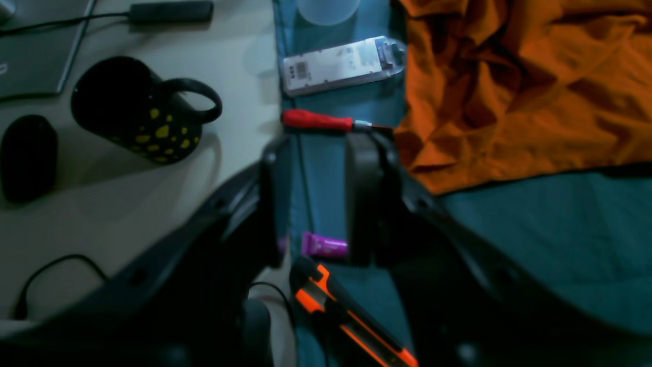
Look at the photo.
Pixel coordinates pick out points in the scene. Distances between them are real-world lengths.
[request] What's the spatial distance between point (499, 6) and point (588, 249)?
[reply] About 10.3 inches.
[request] How far does the camera sit from point (609, 119)?
[reply] About 11.7 inches.
[request] Point (171, 0) nearer to the lens than point (499, 6)? True or false?
[reply] False.
[request] How far is point (125, 230) beyond point (588, 249) as seen from the camera?
[reply] About 2.5 inches.
[request] Find the depth of point (212, 183).
[reply] About 13.9 inches.
[request] How far do you reckon point (125, 230) is from point (212, 183)?
[reply] About 4.4 inches.
